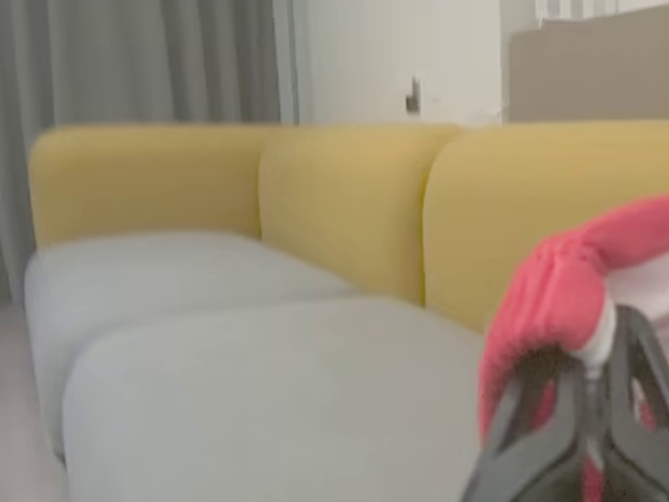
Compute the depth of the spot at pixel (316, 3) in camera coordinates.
About 3.1 m.
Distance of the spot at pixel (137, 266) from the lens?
Roughly 2.0 m from the viewpoint.
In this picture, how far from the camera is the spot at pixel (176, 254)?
The depth is 2.1 m.
